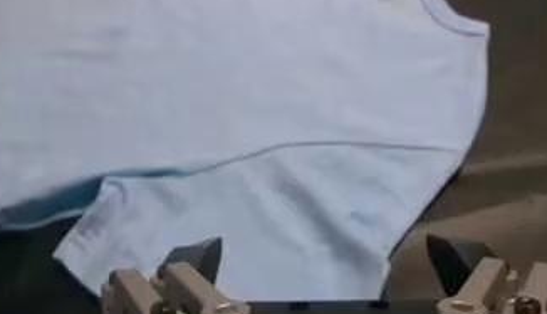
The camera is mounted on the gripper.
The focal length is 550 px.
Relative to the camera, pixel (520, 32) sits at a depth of 39.0 cm.
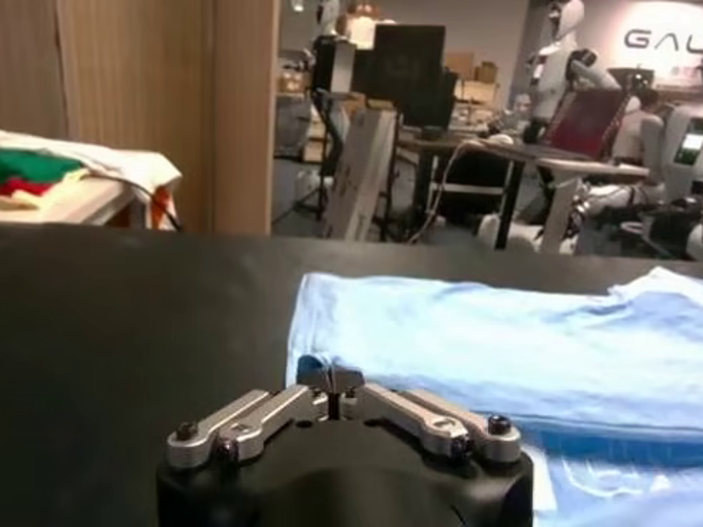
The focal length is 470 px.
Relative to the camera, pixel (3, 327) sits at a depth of 30.9 cm.
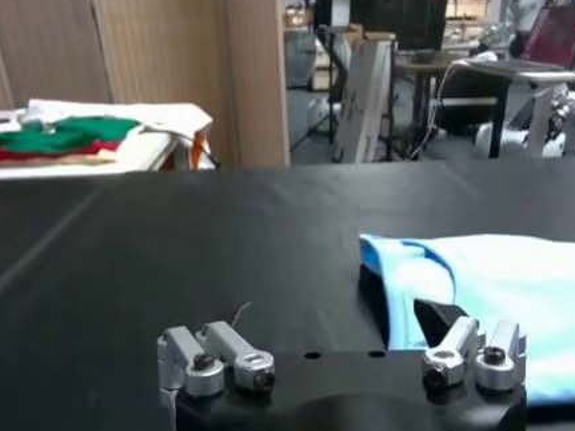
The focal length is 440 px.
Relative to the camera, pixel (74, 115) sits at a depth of 89.4 cm.
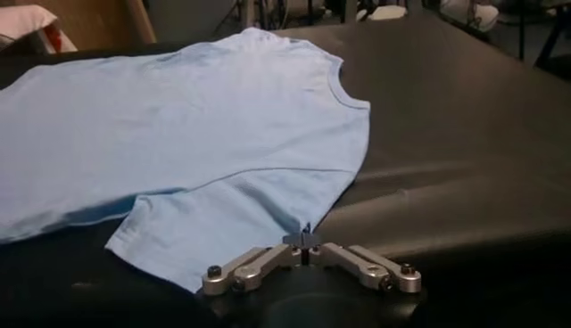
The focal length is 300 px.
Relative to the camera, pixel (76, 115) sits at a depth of 42.9 cm.
